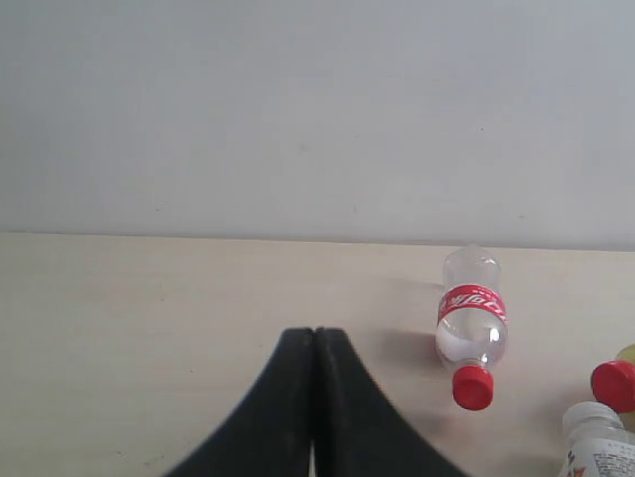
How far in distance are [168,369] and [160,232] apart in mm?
293

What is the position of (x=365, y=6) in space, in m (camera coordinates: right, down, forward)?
(0.056, -0.267, 0.626)

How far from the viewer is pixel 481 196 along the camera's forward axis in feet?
2.52

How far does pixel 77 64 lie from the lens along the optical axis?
612 mm

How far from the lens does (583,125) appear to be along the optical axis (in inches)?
29.09

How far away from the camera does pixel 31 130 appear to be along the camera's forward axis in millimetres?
640

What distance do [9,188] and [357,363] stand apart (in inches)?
27.12

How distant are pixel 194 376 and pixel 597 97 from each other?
2.016ft

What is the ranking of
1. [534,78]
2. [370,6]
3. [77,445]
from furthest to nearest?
[534,78]
[370,6]
[77,445]

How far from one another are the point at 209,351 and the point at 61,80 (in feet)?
1.18

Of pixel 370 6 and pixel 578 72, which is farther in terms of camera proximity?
pixel 578 72

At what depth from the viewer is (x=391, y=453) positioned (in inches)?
2.87

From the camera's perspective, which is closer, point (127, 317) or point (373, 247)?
point (127, 317)

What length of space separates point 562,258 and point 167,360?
1.873 ft

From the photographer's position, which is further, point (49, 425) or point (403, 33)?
point (403, 33)

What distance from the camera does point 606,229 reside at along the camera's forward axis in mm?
824

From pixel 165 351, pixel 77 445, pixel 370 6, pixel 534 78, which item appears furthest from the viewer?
pixel 534 78

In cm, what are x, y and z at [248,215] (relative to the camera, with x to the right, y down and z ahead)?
(-9.2, -3.1, 73.0)

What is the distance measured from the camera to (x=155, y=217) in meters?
0.71

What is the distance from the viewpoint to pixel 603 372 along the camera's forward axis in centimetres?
46.3

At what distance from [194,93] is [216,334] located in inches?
11.63

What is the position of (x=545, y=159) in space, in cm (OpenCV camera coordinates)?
(31.2, -10.8, 75.5)

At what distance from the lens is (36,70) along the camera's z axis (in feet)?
2.00
